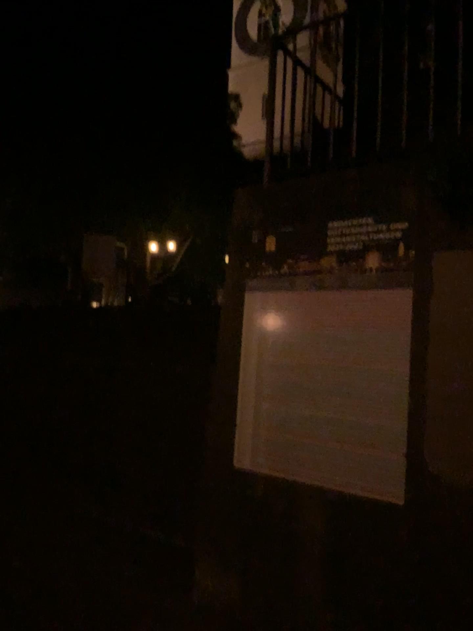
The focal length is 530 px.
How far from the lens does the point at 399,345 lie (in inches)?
91.8

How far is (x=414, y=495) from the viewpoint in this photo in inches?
88.0

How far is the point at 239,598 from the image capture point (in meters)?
2.72

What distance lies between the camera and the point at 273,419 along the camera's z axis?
269cm

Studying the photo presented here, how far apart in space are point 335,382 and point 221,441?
77cm

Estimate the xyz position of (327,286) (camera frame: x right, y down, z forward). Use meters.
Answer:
(0.45, -0.11, 2.57)

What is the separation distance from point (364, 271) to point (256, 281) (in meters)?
0.61

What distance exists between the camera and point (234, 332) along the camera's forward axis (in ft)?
9.50

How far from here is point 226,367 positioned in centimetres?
291

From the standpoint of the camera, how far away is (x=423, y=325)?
2.27 metres

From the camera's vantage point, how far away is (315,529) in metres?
2.48

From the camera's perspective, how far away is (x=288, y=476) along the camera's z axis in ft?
8.57

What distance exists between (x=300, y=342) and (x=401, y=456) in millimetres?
702

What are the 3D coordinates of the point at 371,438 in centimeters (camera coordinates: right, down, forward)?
(61, 58, 237)

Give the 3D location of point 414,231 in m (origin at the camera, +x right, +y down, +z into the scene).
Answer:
(0.79, -0.34, 2.34)
